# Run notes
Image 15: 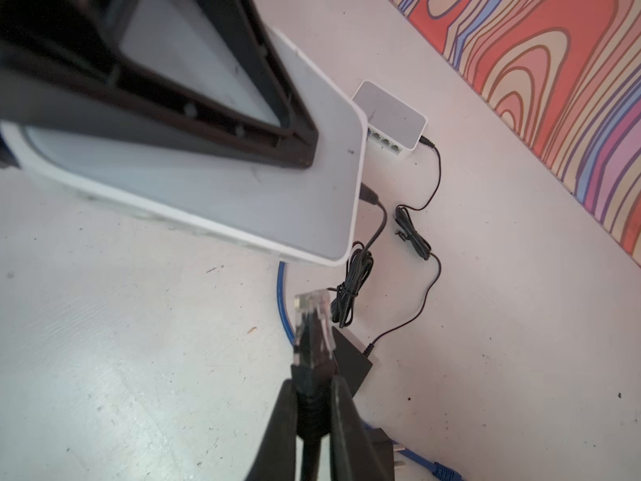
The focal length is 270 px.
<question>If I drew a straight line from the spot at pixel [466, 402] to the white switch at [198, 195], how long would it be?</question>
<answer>32.7 centimetres</answer>
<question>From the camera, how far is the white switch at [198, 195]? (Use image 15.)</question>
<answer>7.2 centimetres</answer>
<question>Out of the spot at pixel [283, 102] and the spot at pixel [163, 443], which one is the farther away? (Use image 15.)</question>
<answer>the spot at pixel [163, 443]</answer>
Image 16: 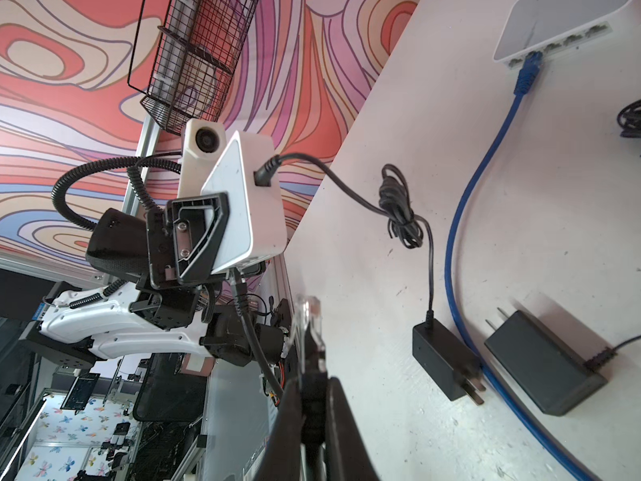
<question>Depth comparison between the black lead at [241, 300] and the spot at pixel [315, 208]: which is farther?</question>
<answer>the spot at pixel [315, 208]</answer>
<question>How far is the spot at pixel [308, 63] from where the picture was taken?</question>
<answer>57.2 centimetres</answer>
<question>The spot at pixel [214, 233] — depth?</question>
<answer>18.2 centimetres</answer>
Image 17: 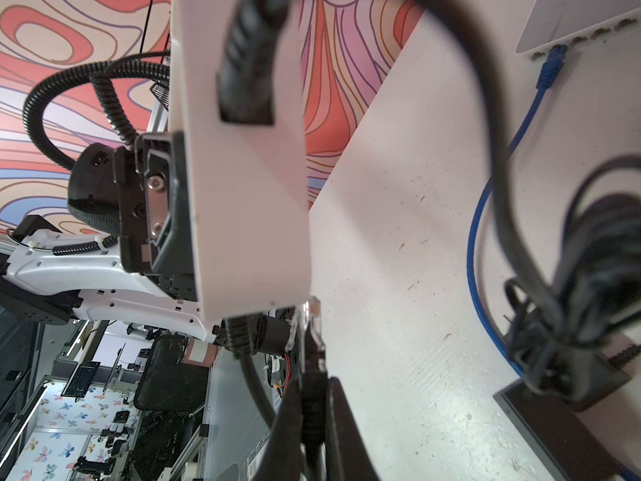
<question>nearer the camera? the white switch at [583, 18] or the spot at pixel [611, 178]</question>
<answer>the spot at pixel [611, 178]</answer>
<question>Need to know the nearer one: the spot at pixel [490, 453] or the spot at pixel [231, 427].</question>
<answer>the spot at pixel [490, 453]</answer>
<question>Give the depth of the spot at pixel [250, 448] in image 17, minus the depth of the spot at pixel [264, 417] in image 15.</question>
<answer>27.0 centimetres</answer>
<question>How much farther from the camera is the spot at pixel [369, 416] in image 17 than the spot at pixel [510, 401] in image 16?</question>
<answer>11.4 centimetres</answer>
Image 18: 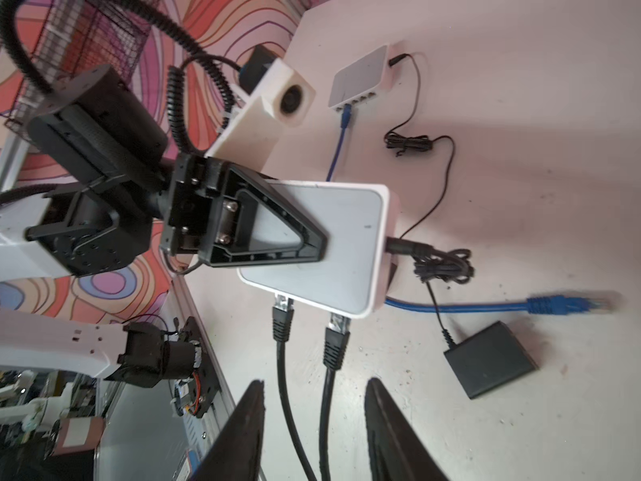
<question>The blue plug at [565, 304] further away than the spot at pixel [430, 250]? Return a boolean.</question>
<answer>true</answer>
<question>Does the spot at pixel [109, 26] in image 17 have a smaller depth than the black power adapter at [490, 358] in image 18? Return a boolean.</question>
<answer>false</answer>
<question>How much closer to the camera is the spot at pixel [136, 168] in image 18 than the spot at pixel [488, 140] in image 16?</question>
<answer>9.8 centimetres</answer>
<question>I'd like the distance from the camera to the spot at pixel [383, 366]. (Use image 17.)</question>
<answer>31.9 centimetres</answer>
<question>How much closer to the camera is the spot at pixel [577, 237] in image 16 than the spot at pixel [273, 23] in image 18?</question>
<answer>48.2 centimetres</answer>
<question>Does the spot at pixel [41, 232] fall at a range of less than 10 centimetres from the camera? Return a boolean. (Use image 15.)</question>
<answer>false</answer>
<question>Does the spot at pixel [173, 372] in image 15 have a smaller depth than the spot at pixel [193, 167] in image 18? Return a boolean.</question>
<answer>false</answer>
